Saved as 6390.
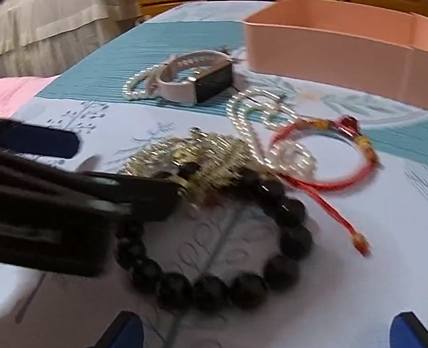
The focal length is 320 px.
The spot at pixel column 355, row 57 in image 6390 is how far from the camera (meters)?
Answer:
Approximately 0.215 m
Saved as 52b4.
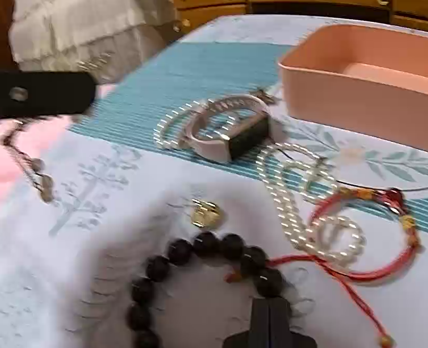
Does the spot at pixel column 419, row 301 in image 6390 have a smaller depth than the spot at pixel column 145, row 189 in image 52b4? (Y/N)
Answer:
Y
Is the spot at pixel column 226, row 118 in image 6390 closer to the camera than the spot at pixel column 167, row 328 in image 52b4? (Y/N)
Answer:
N
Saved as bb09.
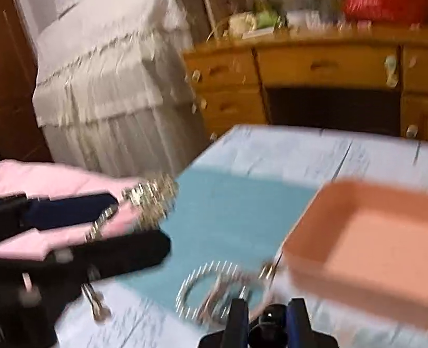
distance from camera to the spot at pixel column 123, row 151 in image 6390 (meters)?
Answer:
Approximately 0.215 m
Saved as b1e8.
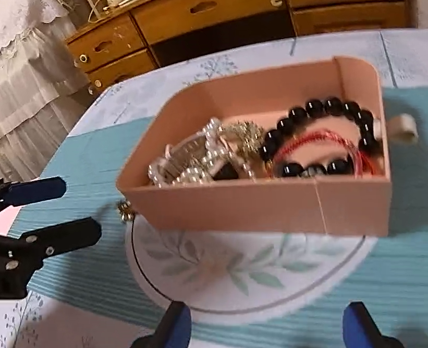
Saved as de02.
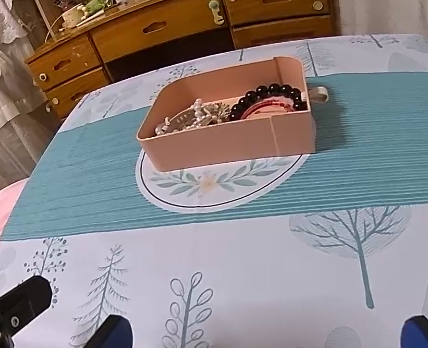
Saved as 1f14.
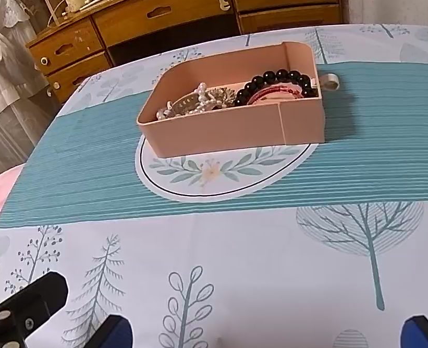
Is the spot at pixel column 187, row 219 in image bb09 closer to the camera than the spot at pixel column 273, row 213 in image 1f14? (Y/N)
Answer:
N
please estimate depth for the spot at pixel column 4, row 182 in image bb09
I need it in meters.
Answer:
Approximately 1.352 m
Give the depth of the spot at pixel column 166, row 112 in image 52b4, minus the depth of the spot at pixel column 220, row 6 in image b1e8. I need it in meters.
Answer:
-0.556 m
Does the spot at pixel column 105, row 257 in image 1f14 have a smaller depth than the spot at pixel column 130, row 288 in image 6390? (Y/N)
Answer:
N
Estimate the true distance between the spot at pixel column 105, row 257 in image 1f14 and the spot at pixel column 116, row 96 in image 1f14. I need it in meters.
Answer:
Approximately 0.300 m
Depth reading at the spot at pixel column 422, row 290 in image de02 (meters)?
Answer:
Approximately 0.171 m
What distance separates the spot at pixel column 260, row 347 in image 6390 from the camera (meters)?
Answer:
Approximately 0.106 m
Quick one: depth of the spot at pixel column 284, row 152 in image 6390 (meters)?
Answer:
Approximately 0.186 m
